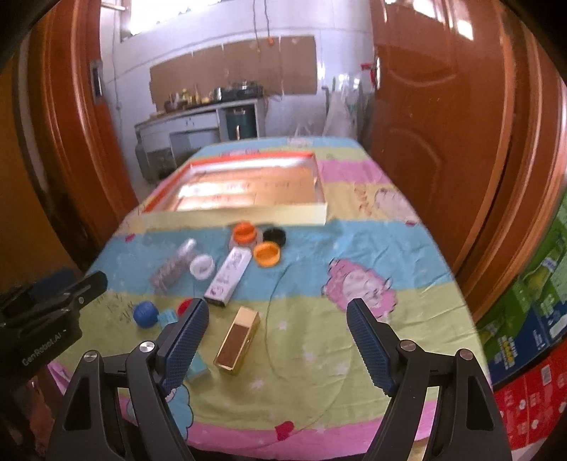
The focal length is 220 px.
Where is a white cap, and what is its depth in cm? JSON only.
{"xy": [201, 268], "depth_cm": 24.8}
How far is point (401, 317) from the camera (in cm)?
18.6
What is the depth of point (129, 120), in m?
1.907
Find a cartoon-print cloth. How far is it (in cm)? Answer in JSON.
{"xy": [302, 397], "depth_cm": 14.1}
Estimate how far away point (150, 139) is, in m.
1.638
